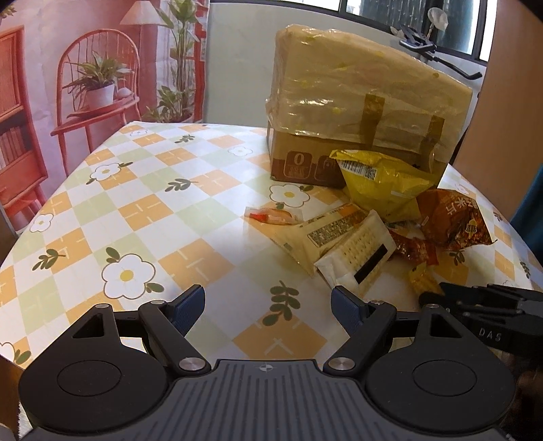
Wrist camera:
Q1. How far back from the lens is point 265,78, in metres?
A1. It's 1.429 m away.

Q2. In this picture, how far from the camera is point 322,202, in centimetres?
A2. Its depth is about 33.3 cm.

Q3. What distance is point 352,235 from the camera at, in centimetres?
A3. 23.0 cm or so.

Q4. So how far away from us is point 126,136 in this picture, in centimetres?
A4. 45.0 cm, roughly.

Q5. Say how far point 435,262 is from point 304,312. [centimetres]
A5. They're about 17.9 cm apart.

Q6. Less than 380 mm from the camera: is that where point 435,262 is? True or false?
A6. True

